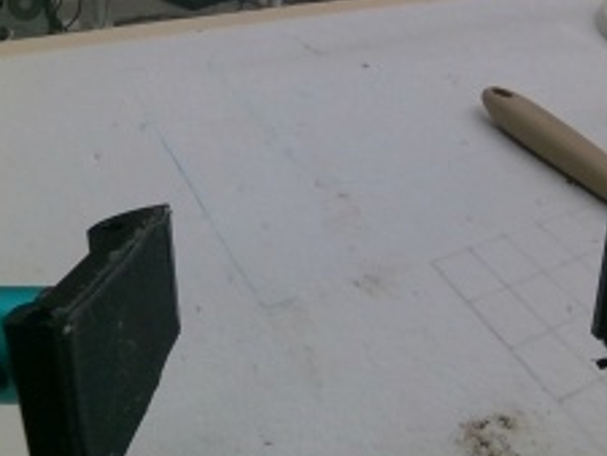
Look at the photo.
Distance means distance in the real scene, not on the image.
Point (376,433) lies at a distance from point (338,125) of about 0.182 meters.
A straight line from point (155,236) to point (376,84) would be 0.283 meters long.
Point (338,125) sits 0.313 meters from the camera.
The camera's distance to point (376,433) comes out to 0.173 meters.
